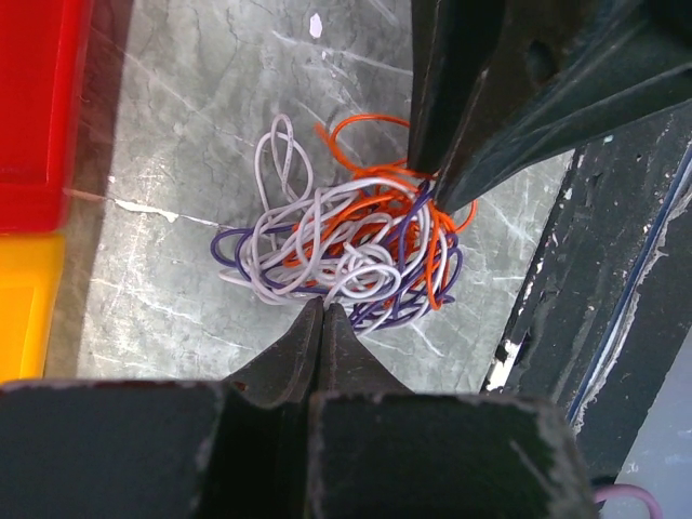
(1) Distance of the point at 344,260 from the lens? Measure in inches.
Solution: around 5.8 in
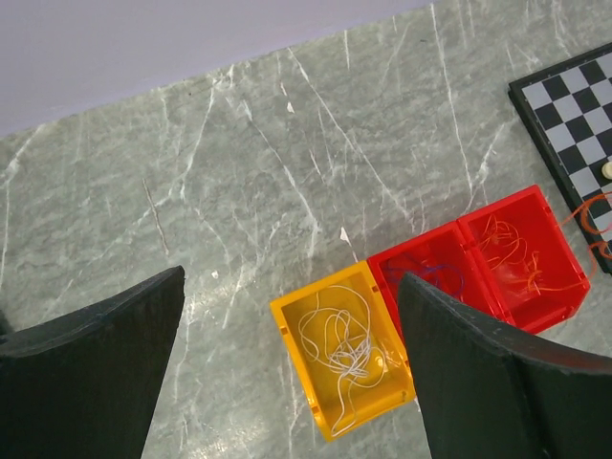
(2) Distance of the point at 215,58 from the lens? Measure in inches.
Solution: around 20.3 in
